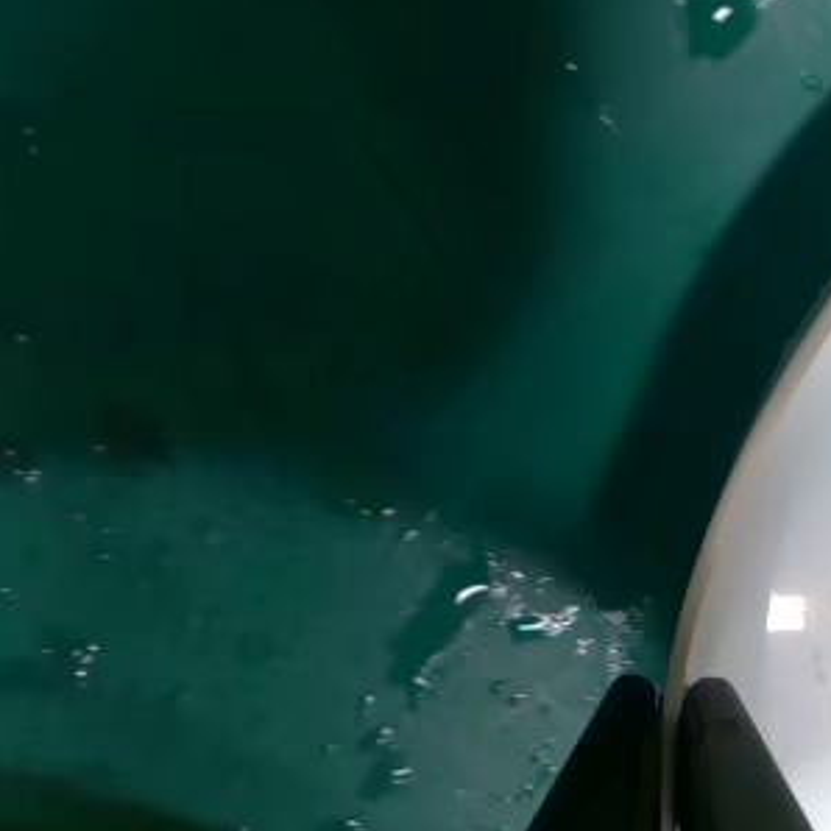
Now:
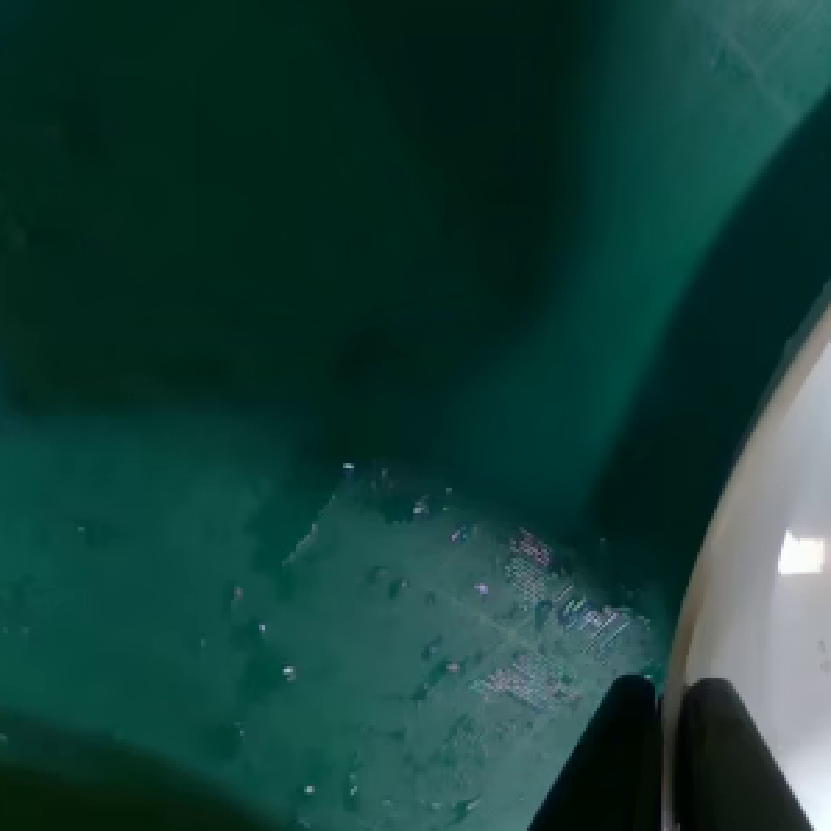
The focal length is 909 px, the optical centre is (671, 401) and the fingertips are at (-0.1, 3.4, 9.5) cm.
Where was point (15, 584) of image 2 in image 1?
[172, 695]
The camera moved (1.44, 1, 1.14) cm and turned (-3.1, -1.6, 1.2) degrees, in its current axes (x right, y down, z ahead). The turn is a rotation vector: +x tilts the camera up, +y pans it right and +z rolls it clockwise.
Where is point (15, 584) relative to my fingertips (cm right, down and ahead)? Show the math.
Same point in image 1: (172, 695)
Lens distortion: small
Without the rotation = (172, 695) rotated by (3.1, 1.6, -1.2) degrees = (218, 647)
Parallax in x = 218 - 15 = 203 px
Pixels from centre = 218 - 671 = -453 px
Depth = (focal length * move right - pixels from centre * move ahead) / parallax = (909 * 1.44 - (-453) * 1.14) / 203 = (1308.96 - (-516.42)) / 203 = 1825.38 / 203 = 9.0 cm
Right of the camera = (x - centre x) * depth / focal length = (15 - 671) * 9.0 / 909 = -6.5 cm
Down from the camera = (y - centre y) * depth / focal length = (584 - 401) * 9.0 / 909 = 1.8 cm
Offset = (right, down, depth) - fingertips = (-6.5, 1.8, 9.0) - (-0.1, 3.4, 9.5) = (-6.4, -1.6, -0.5) cm
Would the fingertips close on that exact spot? no
